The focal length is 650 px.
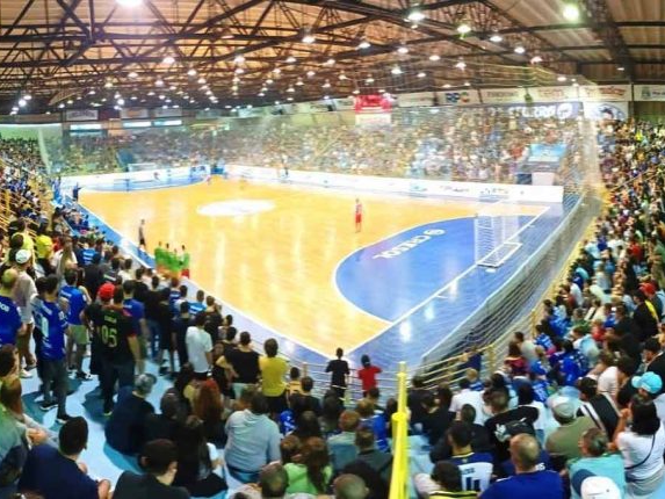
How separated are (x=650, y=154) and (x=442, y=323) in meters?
15.9

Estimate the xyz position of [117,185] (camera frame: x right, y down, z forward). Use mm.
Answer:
(-15688, -4705, 47285)

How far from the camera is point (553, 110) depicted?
108 feet

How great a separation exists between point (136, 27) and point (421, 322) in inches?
612

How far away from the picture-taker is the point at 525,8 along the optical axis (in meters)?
20.1

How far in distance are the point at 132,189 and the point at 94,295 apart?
38.0m

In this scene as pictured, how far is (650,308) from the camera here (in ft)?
26.6

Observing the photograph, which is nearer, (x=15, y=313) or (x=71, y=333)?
(x=15, y=313)

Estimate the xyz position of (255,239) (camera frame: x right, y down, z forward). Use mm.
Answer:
(-3050, -392, 25815)

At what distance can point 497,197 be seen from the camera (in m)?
32.4

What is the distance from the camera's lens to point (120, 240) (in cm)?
2607

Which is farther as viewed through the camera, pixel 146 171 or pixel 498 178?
pixel 146 171

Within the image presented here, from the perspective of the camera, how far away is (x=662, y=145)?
2765 centimetres

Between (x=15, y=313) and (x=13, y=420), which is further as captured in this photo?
(x=15, y=313)

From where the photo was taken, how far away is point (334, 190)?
40.7 meters

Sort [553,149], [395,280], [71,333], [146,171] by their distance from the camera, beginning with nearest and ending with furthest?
[71,333], [395,280], [553,149], [146,171]

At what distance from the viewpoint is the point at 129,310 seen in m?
7.44

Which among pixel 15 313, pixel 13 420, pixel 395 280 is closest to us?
pixel 13 420

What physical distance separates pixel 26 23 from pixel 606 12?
18283 millimetres

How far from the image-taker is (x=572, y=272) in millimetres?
13323

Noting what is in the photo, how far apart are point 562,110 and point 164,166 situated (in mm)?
35049

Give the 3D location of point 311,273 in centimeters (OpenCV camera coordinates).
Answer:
(-66, 75, 2051)

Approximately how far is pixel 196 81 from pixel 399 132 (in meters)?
14.0
